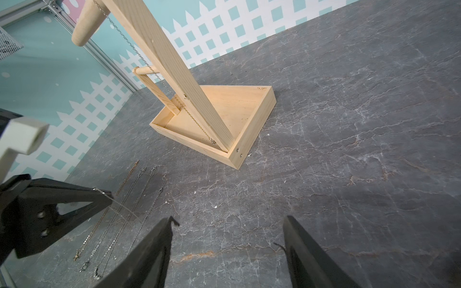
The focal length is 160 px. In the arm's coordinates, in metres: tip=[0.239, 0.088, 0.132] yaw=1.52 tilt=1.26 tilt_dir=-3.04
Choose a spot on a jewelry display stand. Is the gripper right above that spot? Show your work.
Jewelry display stand: pixel (213, 118)
Where the gripper would land: (278, 265)
Error right in the image ≈ -0.031 m
Error up in the image ≈ 0.138 m
Image right, in the arm's axes = (cos(yaw), sin(yaw)) = (cos(1.52), sin(1.52)) = (0.051, 0.999)
Image up, in the arm's axes = (-sin(yaw), cos(yaw)) = (-0.999, 0.051)
Move = error right * image right + error up * image up = -0.031 * (0.051, 0.999) + 0.138 * (-0.999, 0.051) = (-0.139, -0.024) m
Target = tip + move = (0.239, 0.088) + (-0.139, -0.024) = (0.100, 0.064) m
Distance to move = sqrt((-0.139)^2 + (-0.024)^2) = 0.141 m
Lined up (within 0.02 m)? 0.141 >= 0.02, so no
